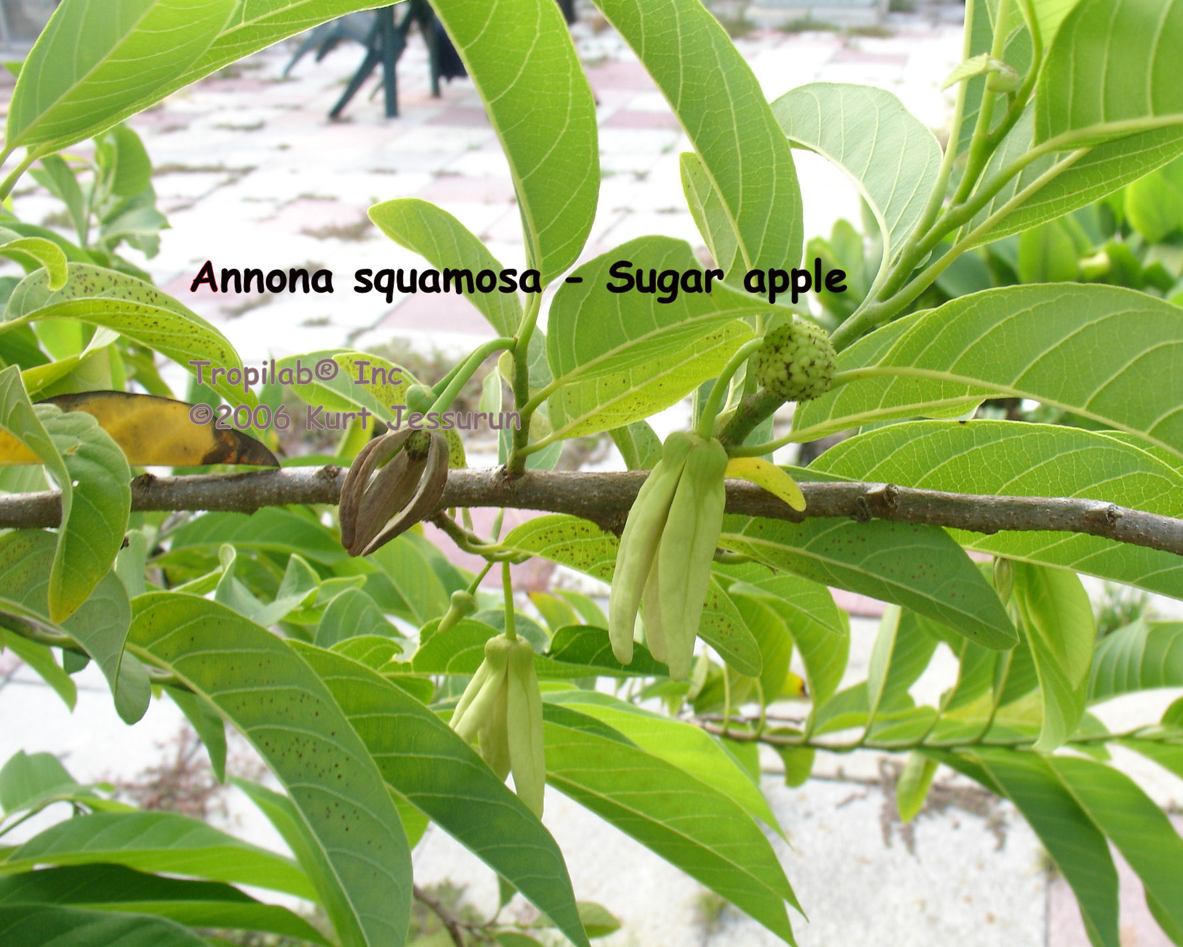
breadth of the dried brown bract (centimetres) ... 1.1
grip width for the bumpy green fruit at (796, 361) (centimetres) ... 1.0
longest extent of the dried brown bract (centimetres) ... 1.8
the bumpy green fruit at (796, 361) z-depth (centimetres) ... 19.1
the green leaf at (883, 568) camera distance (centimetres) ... 20.6
